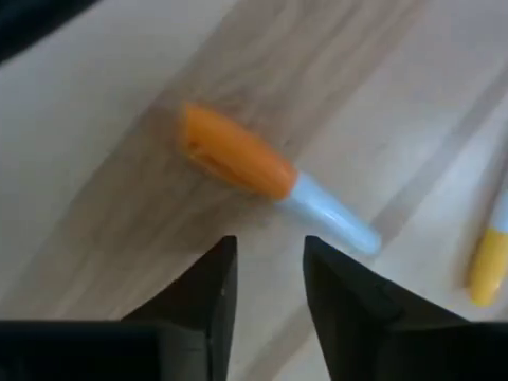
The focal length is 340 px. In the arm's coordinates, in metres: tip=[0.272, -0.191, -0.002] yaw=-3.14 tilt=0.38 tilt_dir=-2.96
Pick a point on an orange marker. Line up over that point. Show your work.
Orange marker: at (265, 174)
Spot straight below the gripper: (262, 244)
Offset right in the image ≈ -0.005 m
Offset up in the image ≈ 0.028 m
Image right, in the arm's axes = (cos(yaw), sin(yaw)) = (cos(-3.14), sin(-3.14)) = (-1.000, -0.002)
Image up, in the arm's axes = (-sin(yaw), cos(yaw)) = (0.002, -1.000)
Move = offset right × image right + offset up × image up = -0.005 × (-1.000, -0.002) + 0.028 × (0.002, -1.000) = (0.005, -0.028) m
New position = tip + move = (0.272, -0.191) + (0.005, -0.028) = (0.277, -0.219) m
Distance to move = √(0.005² + (-0.028)²) = 0.028 m
Lined up before the move (within 0.02 m)? 0.028 ≥ 0.02, so no
